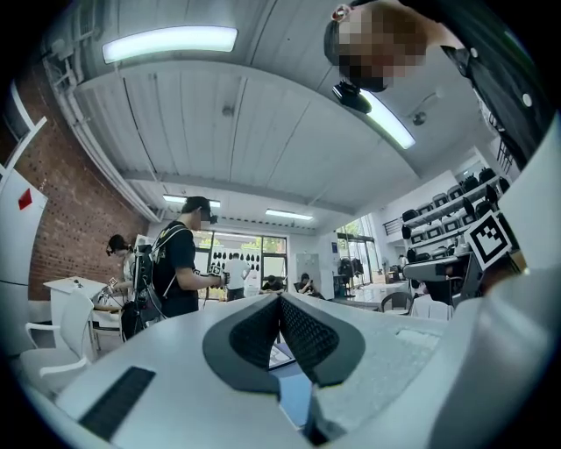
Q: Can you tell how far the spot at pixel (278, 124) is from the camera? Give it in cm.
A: 151.4 centimeters.
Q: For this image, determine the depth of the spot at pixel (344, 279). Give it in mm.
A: 5086 millimeters.
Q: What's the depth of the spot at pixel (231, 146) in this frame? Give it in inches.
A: 70.6 inches.
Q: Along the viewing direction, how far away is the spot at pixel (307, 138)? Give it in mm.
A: 1712 millimeters.
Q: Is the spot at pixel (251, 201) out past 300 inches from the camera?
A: No.
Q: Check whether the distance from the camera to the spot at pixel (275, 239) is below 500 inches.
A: Yes.
